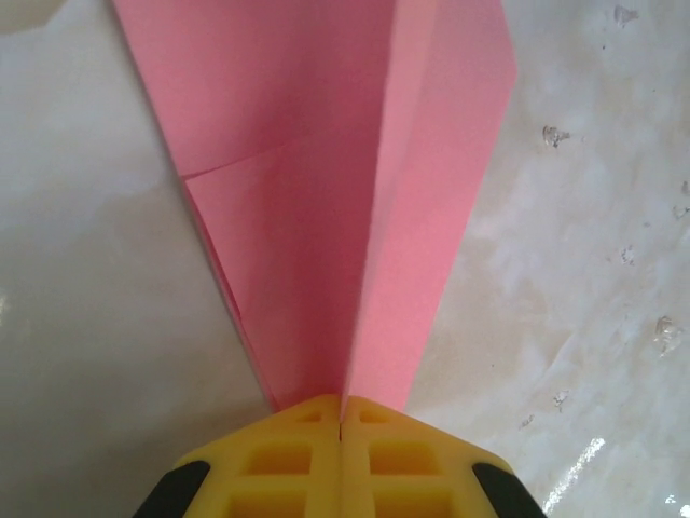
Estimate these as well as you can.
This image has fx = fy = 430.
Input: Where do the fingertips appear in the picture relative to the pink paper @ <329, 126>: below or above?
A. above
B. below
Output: B
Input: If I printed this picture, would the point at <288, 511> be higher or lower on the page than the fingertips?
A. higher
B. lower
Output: B
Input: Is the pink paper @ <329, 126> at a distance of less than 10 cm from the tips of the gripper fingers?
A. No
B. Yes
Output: B
